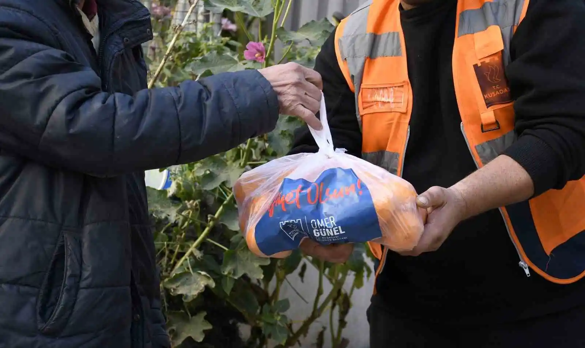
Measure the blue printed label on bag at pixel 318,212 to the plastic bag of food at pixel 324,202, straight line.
0.02 m
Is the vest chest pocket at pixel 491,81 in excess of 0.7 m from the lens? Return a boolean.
true
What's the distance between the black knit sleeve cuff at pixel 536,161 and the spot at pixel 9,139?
0.77 m
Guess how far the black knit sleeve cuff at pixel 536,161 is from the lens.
1.40 m
